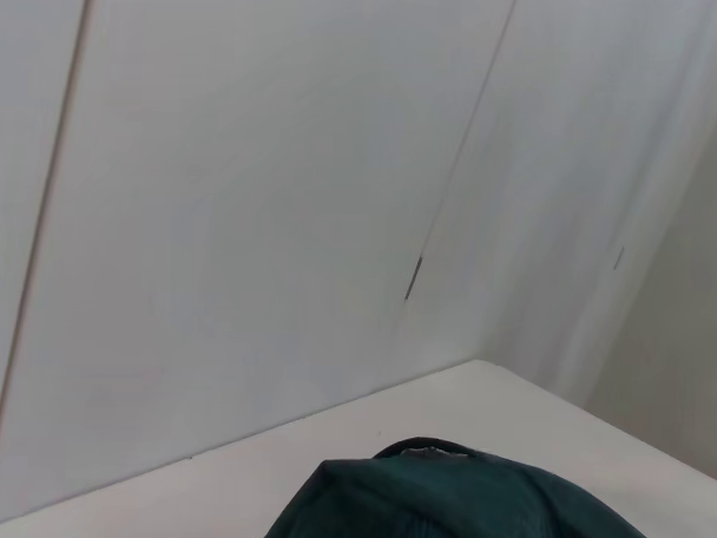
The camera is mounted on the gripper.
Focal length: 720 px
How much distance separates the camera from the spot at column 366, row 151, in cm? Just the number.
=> 51.4
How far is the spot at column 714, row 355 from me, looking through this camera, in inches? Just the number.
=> 64.0
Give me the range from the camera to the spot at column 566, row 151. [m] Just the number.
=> 0.844
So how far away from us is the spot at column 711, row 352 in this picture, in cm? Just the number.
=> 162.9
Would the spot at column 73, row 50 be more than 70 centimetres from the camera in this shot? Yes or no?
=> No
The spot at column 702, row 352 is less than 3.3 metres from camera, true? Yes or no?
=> Yes
